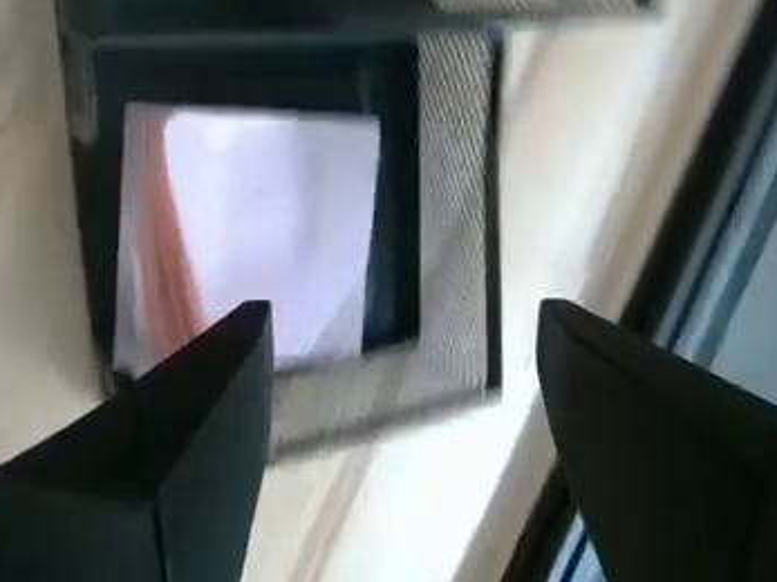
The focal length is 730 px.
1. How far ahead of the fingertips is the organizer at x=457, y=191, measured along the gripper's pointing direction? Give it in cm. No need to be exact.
That'd be 14 cm.
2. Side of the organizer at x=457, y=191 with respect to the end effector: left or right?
From what I can see, right.
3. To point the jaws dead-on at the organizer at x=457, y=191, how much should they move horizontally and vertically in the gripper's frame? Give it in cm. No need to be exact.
It's 3 cm to the right and 3 cm down.
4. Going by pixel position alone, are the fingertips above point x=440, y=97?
No.
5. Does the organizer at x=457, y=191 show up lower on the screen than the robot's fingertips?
No.
